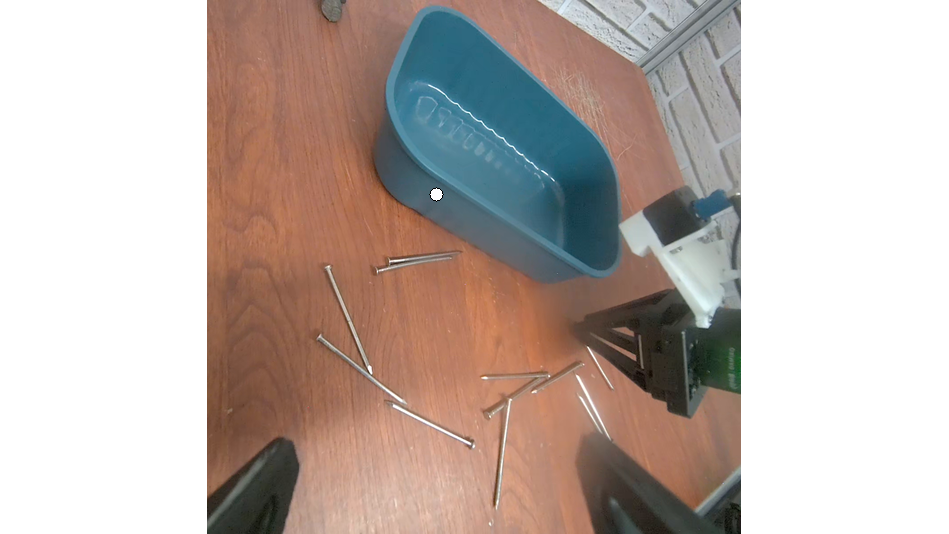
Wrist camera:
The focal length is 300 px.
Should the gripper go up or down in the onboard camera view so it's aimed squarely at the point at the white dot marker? up
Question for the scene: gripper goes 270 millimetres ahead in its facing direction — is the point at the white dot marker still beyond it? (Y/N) N
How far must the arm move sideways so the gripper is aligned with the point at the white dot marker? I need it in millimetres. 3 left
